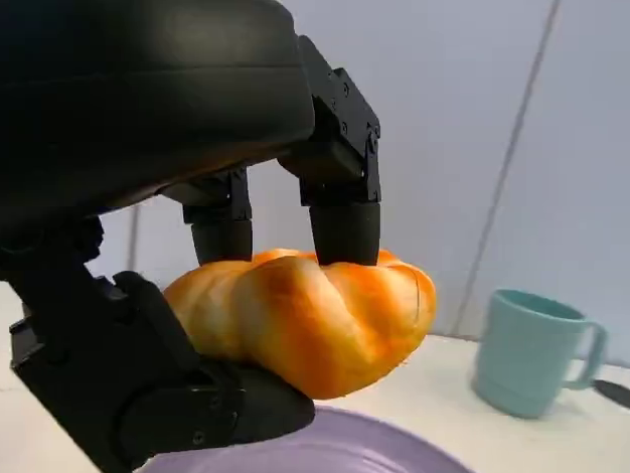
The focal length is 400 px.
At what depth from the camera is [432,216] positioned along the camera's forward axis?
0.403 meters

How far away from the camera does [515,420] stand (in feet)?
0.978

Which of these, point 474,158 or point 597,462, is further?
point 474,158

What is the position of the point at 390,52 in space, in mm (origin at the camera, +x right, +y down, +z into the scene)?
(69, -169, 361)

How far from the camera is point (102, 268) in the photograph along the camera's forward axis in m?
0.442

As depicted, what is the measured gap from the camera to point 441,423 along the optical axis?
286 millimetres

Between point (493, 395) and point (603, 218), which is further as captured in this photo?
point (603, 218)

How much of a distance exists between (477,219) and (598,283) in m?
0.151

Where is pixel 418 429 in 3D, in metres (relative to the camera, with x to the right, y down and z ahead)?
(0.073, 0.136, 0.275)

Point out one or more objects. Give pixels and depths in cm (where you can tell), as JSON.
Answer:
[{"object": "plate", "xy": [325, 454], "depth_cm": 22.4}, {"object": "roll", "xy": [304, 317]}]

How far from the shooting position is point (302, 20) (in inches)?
14.10

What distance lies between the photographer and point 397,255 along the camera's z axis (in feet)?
1.367

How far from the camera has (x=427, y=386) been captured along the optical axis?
1.083 feet

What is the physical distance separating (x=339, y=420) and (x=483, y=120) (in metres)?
0.297

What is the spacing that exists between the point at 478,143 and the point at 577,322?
0.610 feet

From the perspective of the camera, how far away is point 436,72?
0.363m

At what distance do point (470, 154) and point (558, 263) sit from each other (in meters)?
0.152

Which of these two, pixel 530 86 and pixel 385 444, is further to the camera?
pixel 530 86
